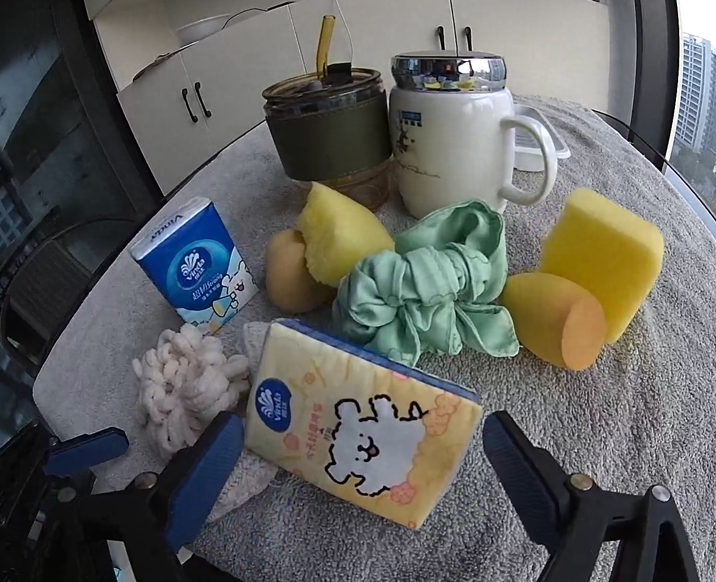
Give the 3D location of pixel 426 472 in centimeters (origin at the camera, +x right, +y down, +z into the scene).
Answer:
(2.1, 5.6, 8.8)

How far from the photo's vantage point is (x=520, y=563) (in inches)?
3.03

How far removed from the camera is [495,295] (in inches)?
5.31

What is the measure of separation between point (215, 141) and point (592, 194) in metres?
1.079

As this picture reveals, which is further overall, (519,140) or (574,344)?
(519,140)

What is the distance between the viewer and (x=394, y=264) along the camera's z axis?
0.119m

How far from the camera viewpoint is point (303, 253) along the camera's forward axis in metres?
0.168

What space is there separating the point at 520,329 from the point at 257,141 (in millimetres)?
507

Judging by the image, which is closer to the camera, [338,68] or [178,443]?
[178,443]

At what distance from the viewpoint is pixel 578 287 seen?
0.120 meters

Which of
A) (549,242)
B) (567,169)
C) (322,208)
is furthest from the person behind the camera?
(567,169)

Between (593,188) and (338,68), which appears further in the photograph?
(593,188)

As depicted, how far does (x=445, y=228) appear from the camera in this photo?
13.3cm

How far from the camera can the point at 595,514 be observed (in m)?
0.045

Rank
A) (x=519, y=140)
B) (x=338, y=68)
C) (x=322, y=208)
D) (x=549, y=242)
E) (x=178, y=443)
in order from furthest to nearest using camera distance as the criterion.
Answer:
(x=519, y=140)
(x=338, y=68)
(x=322, y=208)
(x=549, y=242)
(x=178, y=443)

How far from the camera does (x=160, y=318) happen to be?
214mm

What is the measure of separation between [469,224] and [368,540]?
0.444ft

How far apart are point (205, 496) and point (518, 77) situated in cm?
86.9

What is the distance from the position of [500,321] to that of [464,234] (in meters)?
0.041

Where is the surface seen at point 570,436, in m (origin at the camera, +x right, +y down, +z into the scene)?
(0.094, 0.061, 0.109)

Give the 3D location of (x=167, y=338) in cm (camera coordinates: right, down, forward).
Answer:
(-10.7, 2.4, 15.8)

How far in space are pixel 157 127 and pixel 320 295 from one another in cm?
117.3

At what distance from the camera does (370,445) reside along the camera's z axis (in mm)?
93
